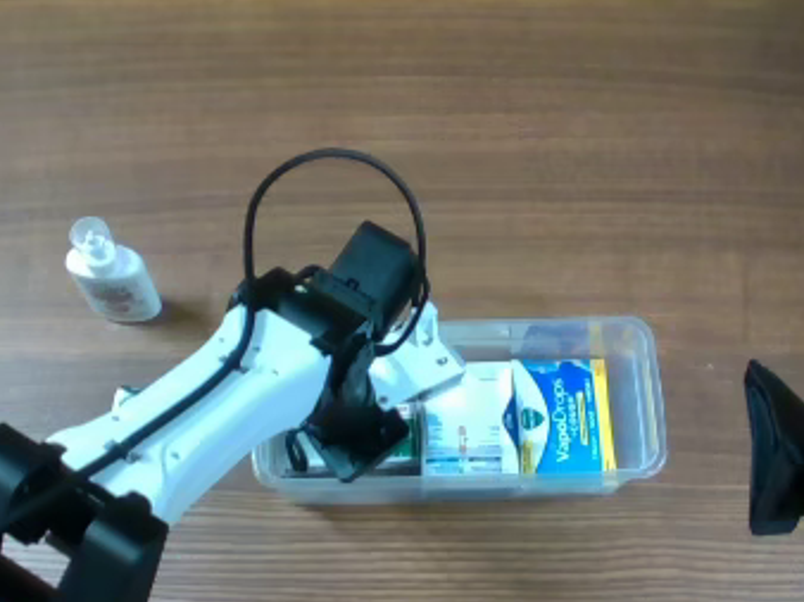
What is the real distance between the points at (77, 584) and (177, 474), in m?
0.070
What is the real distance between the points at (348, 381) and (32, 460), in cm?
22.5
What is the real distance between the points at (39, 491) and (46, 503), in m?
0.006
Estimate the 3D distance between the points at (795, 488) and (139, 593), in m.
0.280
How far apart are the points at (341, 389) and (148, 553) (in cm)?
22.0
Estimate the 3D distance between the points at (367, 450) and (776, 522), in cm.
36.5
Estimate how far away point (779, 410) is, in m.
0.464
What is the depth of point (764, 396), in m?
0.489
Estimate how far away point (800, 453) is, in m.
0.437
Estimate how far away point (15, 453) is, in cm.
46.5
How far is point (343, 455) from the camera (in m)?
0.789
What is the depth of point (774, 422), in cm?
46.4
